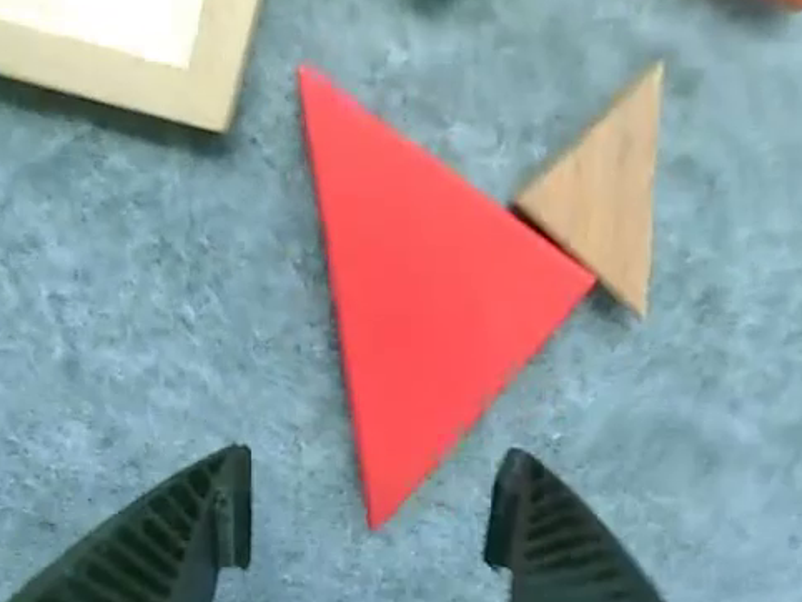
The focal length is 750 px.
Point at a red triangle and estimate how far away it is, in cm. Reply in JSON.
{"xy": [450, 290], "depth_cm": 14.6}
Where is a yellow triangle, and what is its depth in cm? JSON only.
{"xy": [589, 202], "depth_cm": 14.0}
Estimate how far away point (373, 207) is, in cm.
14.4
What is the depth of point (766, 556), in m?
0.166
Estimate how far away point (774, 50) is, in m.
0.141
